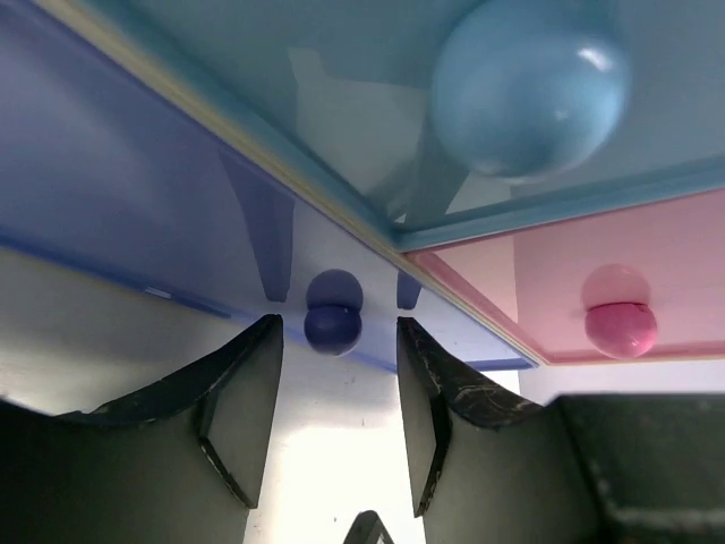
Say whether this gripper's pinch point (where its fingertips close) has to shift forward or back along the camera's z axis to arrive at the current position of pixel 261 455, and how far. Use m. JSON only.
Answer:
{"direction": "back", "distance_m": 0.029}

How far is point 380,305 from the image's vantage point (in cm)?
13.6

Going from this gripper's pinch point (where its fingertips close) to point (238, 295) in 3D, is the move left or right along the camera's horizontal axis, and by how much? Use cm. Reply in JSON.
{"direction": "left", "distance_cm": 3.0}

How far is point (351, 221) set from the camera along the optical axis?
0.276 feet

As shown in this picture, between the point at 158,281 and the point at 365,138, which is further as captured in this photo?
the point at 158,281

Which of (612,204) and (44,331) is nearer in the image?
(612,204)

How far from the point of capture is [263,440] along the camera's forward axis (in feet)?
0.404

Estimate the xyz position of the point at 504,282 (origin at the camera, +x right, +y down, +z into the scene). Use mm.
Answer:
(39, 2, 115)

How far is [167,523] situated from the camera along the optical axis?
0.068 metres

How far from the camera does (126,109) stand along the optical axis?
2.39 inches

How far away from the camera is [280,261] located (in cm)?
10.8

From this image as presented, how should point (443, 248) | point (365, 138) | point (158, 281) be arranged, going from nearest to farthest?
point (365, 138) < point (443, 248) < point (158, 281)

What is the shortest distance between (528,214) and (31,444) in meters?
0.079

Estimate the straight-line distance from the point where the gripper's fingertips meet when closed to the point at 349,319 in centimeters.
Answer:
1.0

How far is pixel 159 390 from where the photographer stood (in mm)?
84

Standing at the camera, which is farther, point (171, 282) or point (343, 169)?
point (171, 282)

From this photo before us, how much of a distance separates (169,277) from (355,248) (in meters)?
0.058

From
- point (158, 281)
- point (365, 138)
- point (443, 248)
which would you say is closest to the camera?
point (365, 138)

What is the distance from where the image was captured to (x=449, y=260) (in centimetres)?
10.4

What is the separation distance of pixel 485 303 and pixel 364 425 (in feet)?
0.387

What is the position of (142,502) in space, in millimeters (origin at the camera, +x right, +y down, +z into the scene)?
(-29, 31, 60)

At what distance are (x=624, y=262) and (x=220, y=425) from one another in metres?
0.094

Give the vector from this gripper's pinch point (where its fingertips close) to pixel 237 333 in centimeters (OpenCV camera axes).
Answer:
(-3.7, 0.4, 1.3)

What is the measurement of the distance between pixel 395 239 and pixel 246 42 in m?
0.052

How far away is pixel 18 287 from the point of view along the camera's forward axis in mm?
107

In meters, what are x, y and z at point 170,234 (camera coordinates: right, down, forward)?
(-0.040, -0.009, 0.098)

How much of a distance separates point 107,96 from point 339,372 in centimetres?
17.1
